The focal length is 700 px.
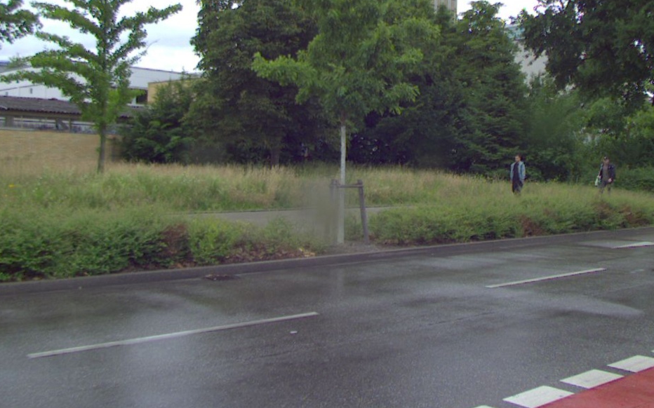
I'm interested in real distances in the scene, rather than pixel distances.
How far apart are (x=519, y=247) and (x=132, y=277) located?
8910 mm

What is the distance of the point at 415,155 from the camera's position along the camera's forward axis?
36149 millimetres

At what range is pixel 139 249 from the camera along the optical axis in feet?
32.3

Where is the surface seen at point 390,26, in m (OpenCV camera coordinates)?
(1.15, -3.10, 12.42)

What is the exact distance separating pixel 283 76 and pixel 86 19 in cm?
991

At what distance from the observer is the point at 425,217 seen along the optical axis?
14.0 metres

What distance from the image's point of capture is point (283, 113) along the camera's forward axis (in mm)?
24122

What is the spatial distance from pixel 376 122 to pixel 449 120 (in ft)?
13.2

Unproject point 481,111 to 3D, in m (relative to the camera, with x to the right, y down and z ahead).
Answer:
(7.43, -4.32, 33.27)

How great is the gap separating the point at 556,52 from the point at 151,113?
2187 centimetres

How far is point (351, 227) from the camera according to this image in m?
13.9

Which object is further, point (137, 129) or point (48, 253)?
point (137, 129)

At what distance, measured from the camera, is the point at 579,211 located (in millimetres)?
16593

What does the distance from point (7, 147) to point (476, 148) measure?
20.7 meters

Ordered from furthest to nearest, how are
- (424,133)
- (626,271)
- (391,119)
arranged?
(424,133)
(391,119)
(626,271)

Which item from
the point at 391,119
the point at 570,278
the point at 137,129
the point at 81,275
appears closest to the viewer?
the point at 81,275

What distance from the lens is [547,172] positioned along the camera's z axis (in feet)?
108

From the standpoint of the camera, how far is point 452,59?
42.0 metres

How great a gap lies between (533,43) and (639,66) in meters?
5.97

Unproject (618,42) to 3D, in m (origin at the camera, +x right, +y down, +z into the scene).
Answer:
(15.35, -8.20, 36.24)

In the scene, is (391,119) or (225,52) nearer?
(225,52)

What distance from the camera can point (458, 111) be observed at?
36805 mm

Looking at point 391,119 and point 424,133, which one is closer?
point 391,119
